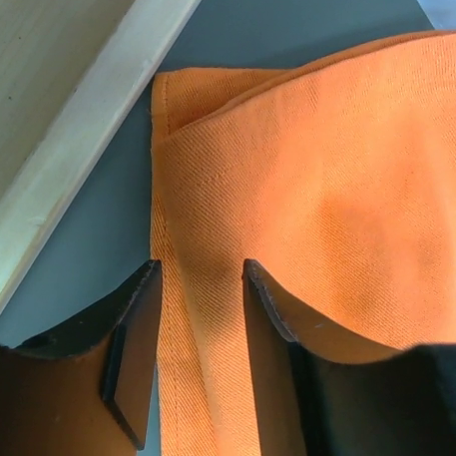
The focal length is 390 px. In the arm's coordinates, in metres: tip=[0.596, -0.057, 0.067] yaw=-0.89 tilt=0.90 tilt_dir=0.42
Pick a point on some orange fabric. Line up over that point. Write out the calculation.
Orange fabric: pixel (351, 171)
Where the gripper would land: (195, 266)
Gap right in the image ≈ 0.085 m
Gap up in the image ≈ 0.042 m
Image right, in the arm's axes = (cos(yaw), sin(yaw)) = (cos(-0.89), sin(-0.89)) = (0.629, -0.777)
Image up, in the arm's axes = (-sin(yaw), cos(yaw)) = (0.777, 0.629)
Move = gap right × image right + gap up × image up = 0.085 × (0.629, -0.777) + 0.042 × (0.777, 0.629) = (0.086, -0.040) m
New position = tip + move = (0.596, -0.057) + (0.086, -0.040) = (0.682, -0.097) m
Length of the move = √(0.086² + (-0.040)²) = 0.095 m
Lined up to begin with (within 0.02 m)? 0.095 ≥ 0.02, so no
